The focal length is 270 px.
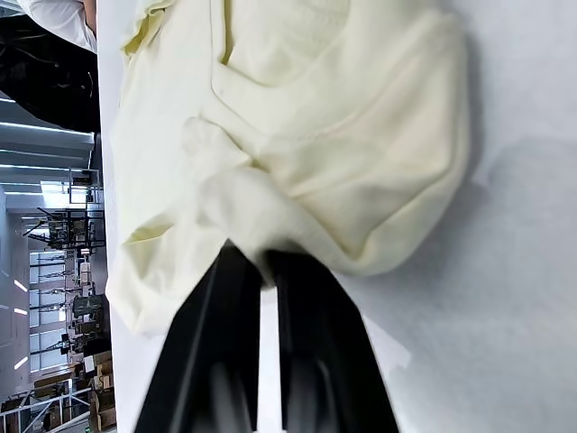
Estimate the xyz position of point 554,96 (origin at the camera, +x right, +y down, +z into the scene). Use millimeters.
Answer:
(64, -32, 65)

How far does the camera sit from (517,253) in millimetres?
71

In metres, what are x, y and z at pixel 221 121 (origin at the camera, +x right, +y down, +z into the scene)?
(-0.034, -0.055, 0.140)

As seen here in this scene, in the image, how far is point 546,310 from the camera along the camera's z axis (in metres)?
0.068

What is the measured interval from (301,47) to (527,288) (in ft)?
0.327

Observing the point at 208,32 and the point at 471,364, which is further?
the point at 208,32

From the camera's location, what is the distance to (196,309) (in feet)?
0.209

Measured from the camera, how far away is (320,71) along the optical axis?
8.7 centimetres

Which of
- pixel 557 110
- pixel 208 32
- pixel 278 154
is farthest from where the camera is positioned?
pixel 208 32

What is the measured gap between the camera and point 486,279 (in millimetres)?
74

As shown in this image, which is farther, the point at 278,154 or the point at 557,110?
the point at 278,154

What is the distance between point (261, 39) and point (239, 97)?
0.082 ft

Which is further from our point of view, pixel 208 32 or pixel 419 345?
pixel 208 32

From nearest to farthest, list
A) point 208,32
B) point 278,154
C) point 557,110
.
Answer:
point 557,110 → point 278,154 → point 208,32

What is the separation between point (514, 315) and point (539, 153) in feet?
0.137

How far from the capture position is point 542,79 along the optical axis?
66 millimetres

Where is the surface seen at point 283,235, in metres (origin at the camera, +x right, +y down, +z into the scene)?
(-0.001, 0.002, 0.068)

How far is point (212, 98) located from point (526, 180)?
5.51 inches

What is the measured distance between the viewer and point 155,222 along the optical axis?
21.8cm

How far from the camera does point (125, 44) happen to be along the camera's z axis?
30.3cm

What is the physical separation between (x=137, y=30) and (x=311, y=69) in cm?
28.4

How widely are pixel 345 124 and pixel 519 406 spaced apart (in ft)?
0.290

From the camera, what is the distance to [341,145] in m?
0.080
